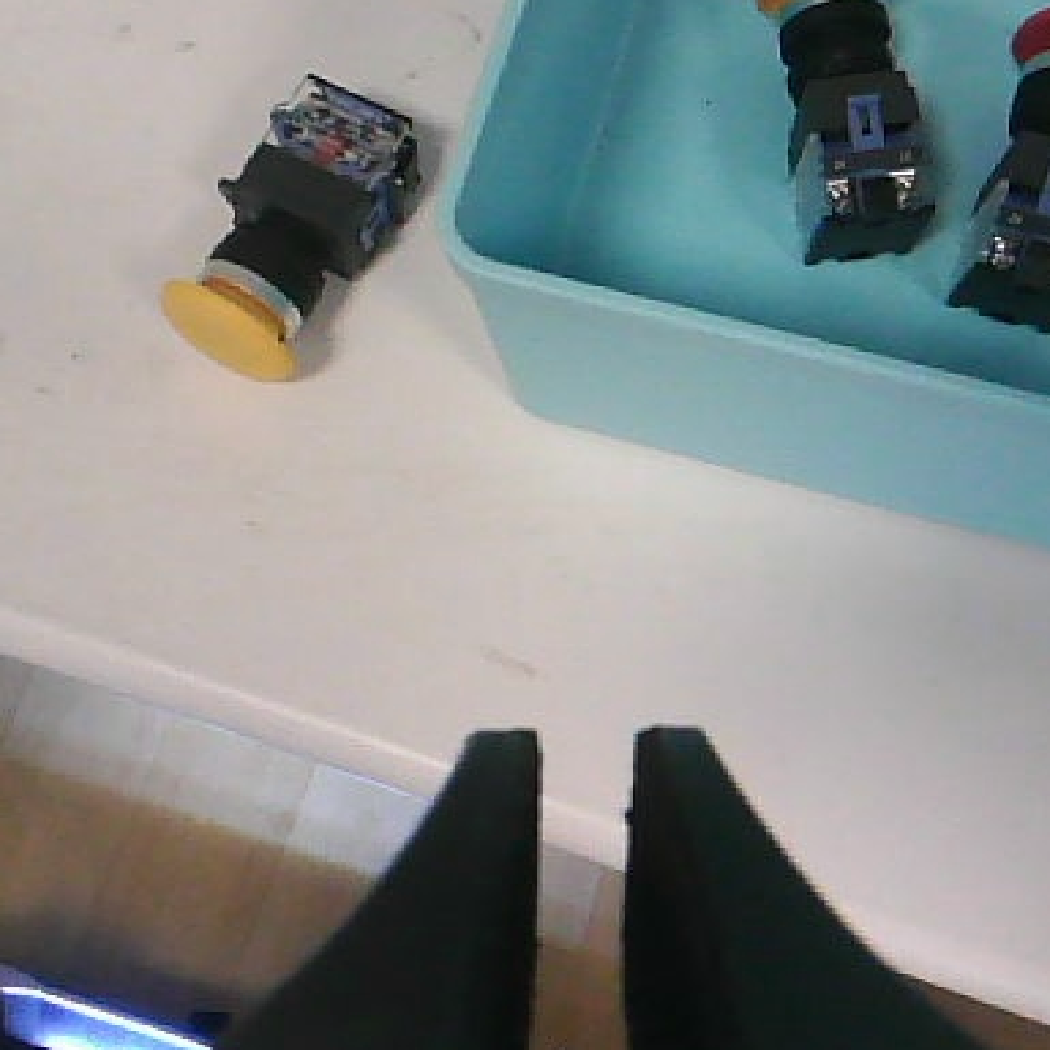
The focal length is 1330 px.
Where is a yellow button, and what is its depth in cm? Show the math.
Position in the image: (227, 323)
Edges: (167, 283), (296, 370)
Apparent size = sqrt((296 - 167)^2 + (370 - 283)^2) = 156 px
True size ≈ 3.8 cm
Depth = focal length * true size / apparent size = 1330 * 3.8 / 156 = 32.4 cm
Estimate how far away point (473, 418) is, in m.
0.367
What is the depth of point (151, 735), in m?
1.138
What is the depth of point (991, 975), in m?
0.319
